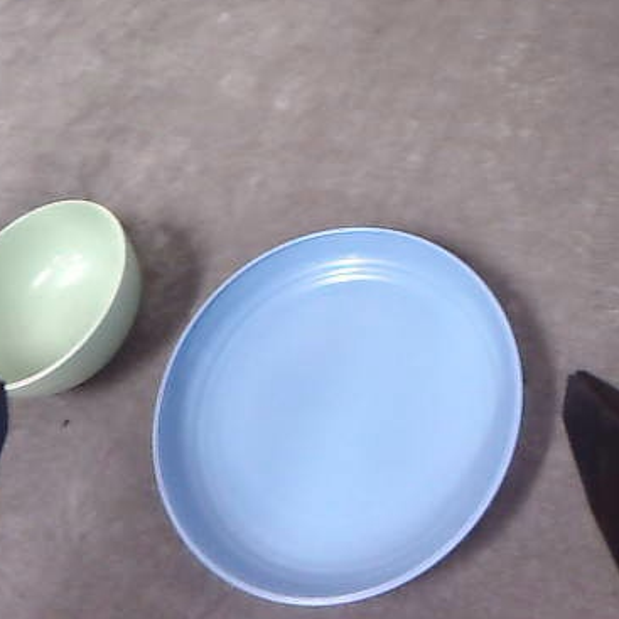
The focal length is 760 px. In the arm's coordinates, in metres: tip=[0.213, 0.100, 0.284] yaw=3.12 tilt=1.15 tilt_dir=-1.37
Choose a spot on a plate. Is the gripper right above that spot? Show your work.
Plate: pixel (339, 414)
Where the gripper would land: below the picture
Error right in the picture ≈ -0.086 m
Error up in the picture ≈ 0.130 m
Picture right, in the arm's axes = (cos(yaw), sin(yaw)) = (cos(3.12), sin(3.12)) = (-1.000, 0.022)
Picture up, in the arm's axes = (-sin(yaw), cos(yaw)) = (-0.022, -1.000)
Move = error right · picture right + error up · picture up = -0.086 · (-1.000, 0.022) + 0.130 · (-0.022, -1.000) = (0.083, -0.132) m
Target = tip + move = (0.213, 0.100) + (0.083, -0.132) = (0.296, -0.032) m
Length of the move = √(0.083² + (-0.132)²) = 0.156 m
Lined up (within 0.02 m)? 0.156 ≥ 0.02, so no
